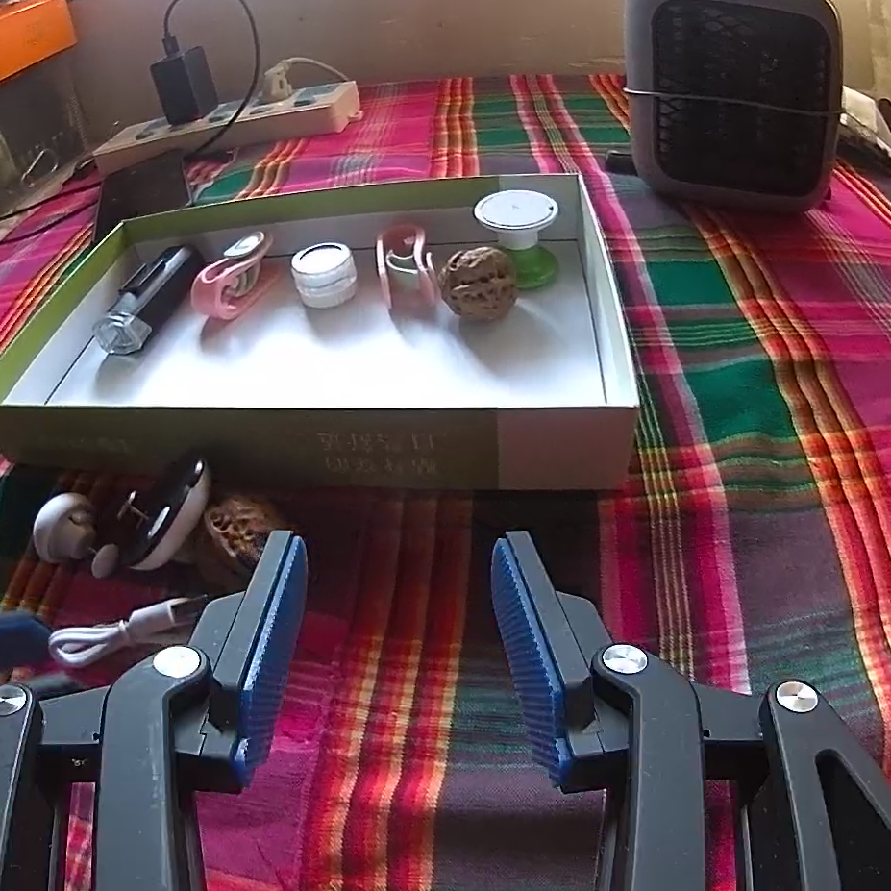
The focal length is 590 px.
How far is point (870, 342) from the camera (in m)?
0.19
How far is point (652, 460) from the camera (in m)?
0.17
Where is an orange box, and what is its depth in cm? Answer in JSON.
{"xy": [5, 42], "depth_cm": 41.3}
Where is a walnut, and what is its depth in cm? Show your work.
Position in the image: (481, 289)
Endpoints: (441, 294), (516, 277)
Apparent span = sqrt((516 - 441)**2 + (294 - 277)**2) = 77 px
Real span ~ 3.0 cm
Depth = focal length * real span / apparent span = 590 * 3.0 / 77 = 23.0 cm
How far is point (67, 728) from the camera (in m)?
0.07
